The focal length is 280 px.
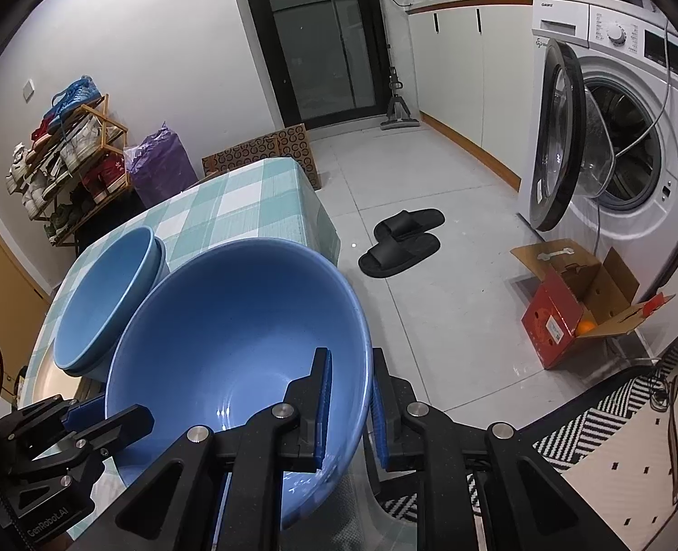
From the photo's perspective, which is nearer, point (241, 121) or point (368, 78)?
point (241, 121)

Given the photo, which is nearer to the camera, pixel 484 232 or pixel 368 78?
pixel 484 232

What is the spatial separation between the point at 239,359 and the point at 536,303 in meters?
0.659

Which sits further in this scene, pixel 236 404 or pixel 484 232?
pixel 484 232

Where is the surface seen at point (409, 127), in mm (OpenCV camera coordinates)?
(466, -1004, 1656)

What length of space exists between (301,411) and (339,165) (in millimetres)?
1479

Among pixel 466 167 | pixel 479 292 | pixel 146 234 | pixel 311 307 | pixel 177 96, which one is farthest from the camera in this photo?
pixel 466 167

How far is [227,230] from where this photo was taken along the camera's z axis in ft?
1.215

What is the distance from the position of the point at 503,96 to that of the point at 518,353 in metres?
0.972

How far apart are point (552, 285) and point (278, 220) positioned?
1.848 feet

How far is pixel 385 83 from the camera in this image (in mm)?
1517

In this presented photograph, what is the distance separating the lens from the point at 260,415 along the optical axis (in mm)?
73

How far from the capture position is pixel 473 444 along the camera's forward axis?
0.201ft

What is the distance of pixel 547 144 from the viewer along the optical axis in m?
0.559

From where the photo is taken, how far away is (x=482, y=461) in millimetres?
58

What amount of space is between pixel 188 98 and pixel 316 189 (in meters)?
0.748

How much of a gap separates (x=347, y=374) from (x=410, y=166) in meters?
1.336

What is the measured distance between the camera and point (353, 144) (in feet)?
5.220

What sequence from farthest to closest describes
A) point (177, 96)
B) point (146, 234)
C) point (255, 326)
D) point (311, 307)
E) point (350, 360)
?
point (177, 96), point (146, 234), point (255, 326), point (311, 307), point (350, 360)

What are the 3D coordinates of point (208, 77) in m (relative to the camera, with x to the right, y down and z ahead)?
(-0.546, -0.827, 0.843)

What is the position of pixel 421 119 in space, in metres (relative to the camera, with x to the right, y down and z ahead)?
(0.576, -1.116, 1.700)

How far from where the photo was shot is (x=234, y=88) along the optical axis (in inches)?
36.00

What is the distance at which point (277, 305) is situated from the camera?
0.182m
